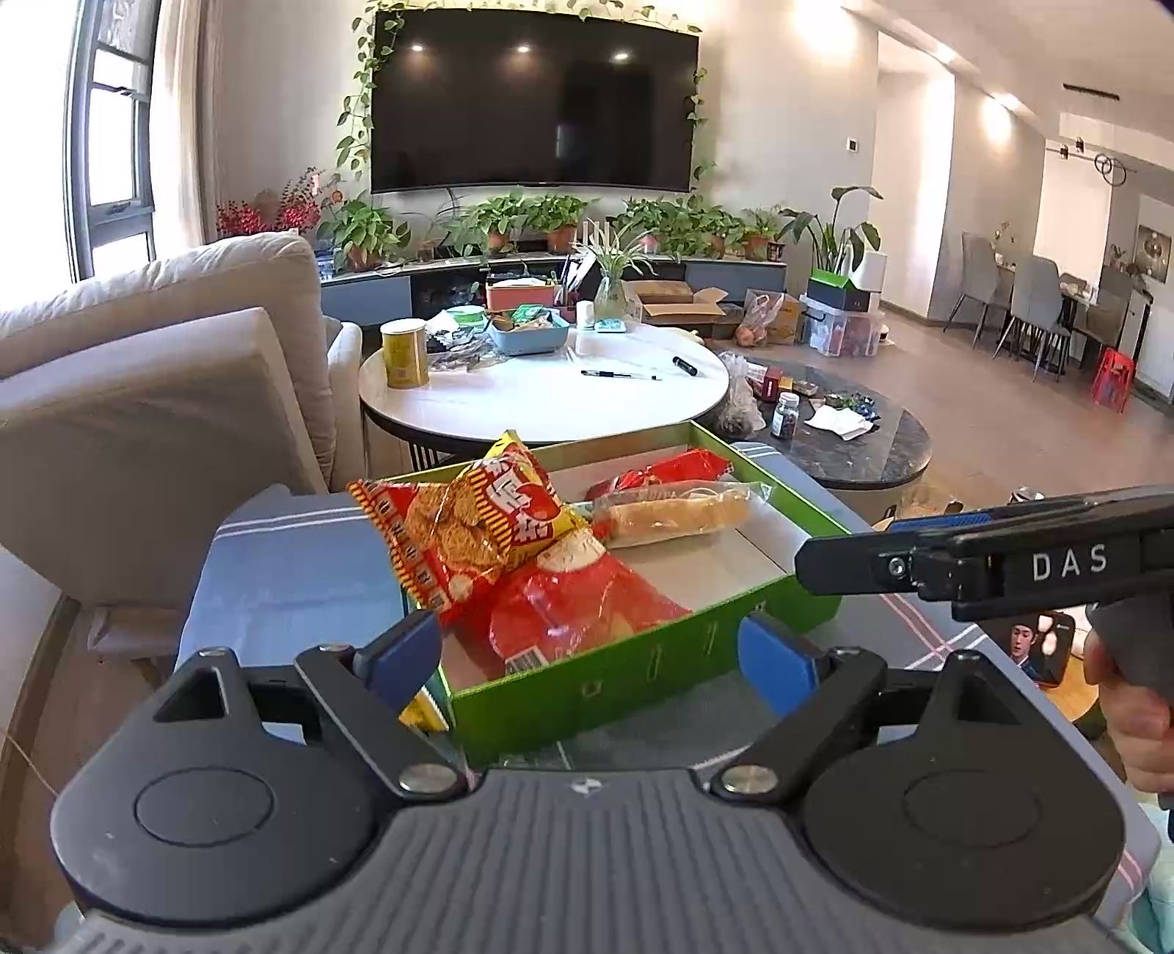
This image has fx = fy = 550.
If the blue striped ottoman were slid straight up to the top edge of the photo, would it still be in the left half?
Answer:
yes
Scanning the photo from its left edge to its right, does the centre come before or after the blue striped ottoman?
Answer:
after
